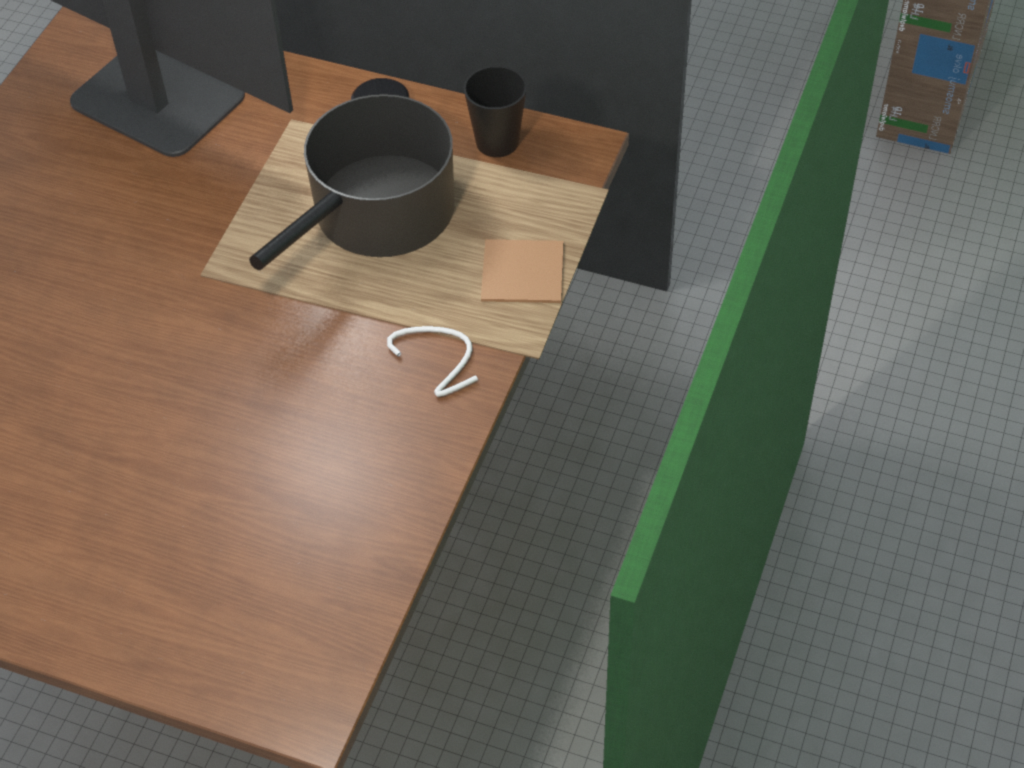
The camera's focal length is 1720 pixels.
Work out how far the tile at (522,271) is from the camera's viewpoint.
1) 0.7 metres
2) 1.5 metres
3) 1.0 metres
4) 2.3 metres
4)
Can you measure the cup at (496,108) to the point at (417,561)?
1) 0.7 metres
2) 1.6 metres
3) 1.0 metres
1)
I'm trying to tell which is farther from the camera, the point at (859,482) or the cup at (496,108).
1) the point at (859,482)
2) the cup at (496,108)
1)
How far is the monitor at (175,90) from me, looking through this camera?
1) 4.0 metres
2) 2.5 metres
2)
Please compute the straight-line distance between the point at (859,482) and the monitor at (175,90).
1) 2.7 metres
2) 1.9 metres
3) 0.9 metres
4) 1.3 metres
4)
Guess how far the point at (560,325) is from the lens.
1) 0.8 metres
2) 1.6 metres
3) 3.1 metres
3)
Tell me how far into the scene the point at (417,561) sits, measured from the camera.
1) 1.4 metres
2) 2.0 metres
2)
